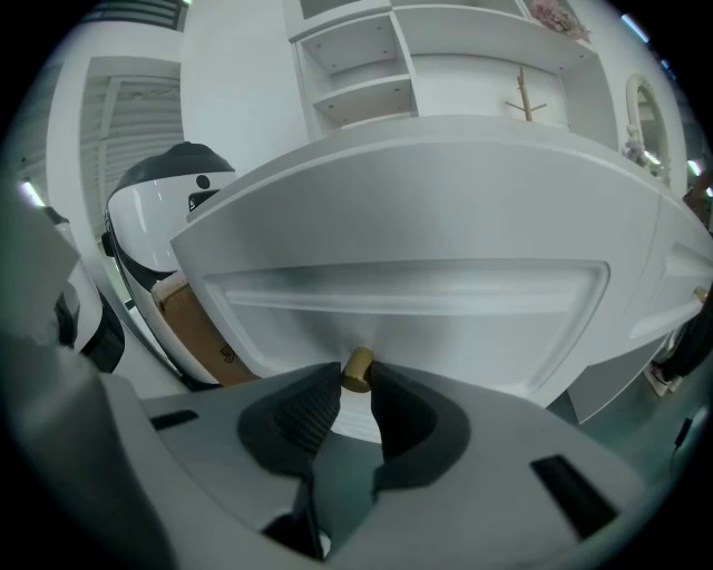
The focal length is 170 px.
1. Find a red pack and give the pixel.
I can't find the red pack in this picture.
